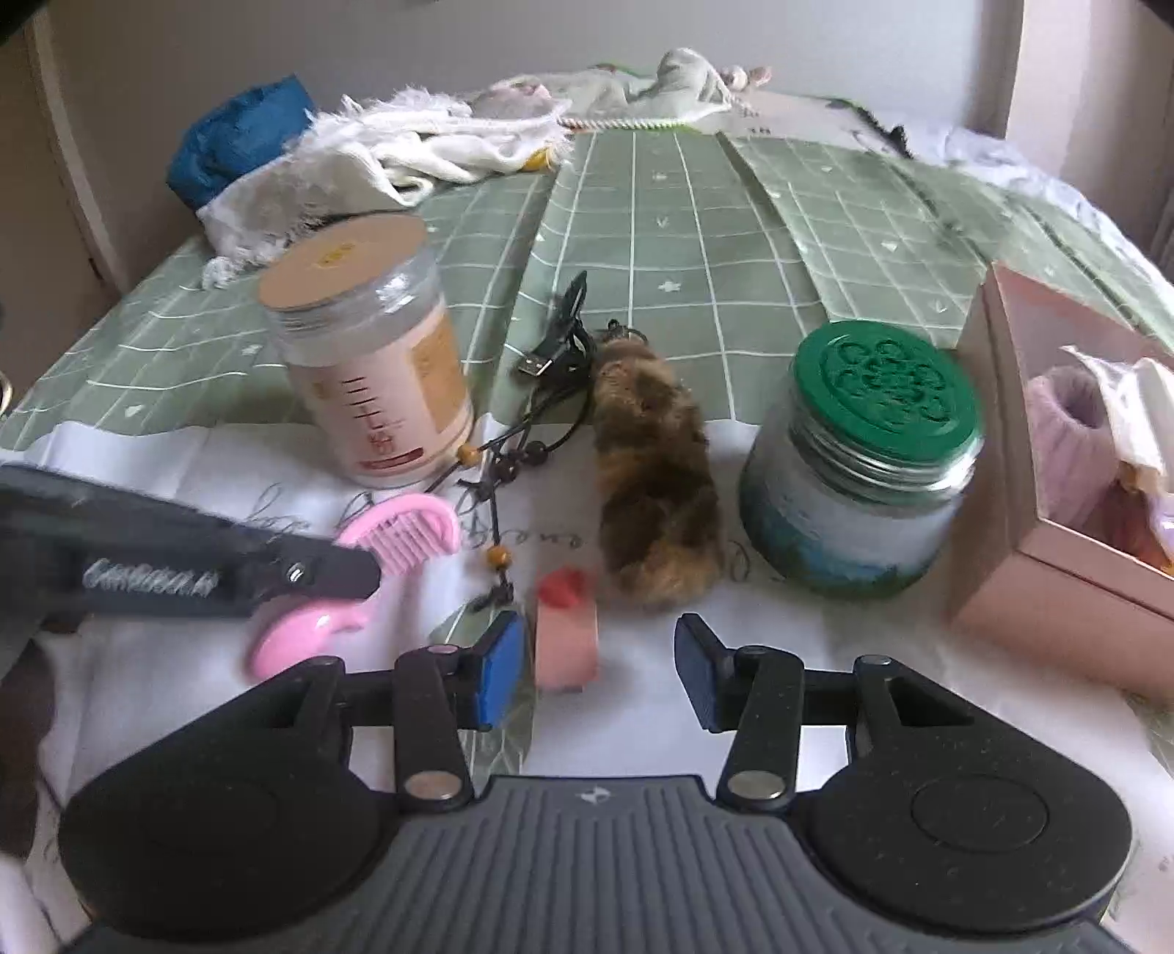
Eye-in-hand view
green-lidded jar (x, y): (867, 455)
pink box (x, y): (1058, 500)
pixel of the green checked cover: (696, 220)
